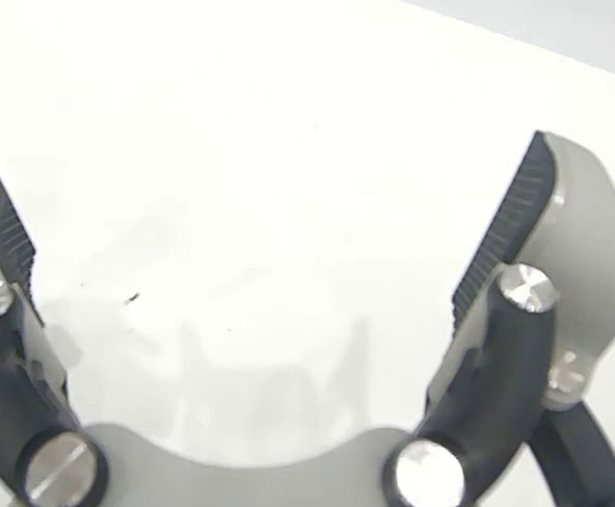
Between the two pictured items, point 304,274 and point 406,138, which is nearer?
point 304,274

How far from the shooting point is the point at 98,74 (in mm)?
454

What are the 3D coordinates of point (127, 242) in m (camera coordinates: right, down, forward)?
(-0.137, -0.007, 0.391)

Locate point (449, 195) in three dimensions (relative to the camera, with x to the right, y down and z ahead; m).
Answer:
(0.116, -0.047, 0.414)

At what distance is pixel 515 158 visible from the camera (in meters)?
0.428

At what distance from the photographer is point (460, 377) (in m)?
0.078

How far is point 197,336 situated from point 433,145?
246mm

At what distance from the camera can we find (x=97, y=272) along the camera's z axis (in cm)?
38.1

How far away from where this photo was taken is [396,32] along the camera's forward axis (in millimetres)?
480

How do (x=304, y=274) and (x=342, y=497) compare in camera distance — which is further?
(x=304, y=274)

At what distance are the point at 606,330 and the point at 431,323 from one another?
11.72 inches

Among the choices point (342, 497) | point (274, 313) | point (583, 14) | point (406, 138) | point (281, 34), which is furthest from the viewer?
point (583, 14)

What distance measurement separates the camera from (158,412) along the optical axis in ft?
1.146

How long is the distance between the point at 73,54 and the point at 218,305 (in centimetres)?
30.7

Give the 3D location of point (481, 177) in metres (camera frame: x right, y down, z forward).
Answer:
(0.144, -0.063, 0.421)

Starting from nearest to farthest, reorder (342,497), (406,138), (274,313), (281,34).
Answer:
(342,497) < (274,313) < (406,138) < (281,34)

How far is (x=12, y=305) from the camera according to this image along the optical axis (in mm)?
81

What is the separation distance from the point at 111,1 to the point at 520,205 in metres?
0.539

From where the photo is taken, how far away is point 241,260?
389mm

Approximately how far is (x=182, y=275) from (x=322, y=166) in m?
0.145

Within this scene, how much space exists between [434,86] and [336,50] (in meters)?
0.098

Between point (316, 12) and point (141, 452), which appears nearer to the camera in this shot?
point (141, 452)

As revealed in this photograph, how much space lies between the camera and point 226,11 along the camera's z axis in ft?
1.603
